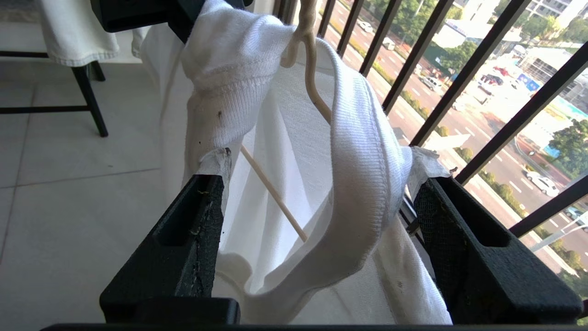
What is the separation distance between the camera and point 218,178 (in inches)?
3.67

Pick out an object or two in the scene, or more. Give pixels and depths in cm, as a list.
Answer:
- ribbed collar [362,151]: 8.5 cm

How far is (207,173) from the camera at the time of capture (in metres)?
0.094

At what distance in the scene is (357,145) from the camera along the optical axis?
8.5 centimetres
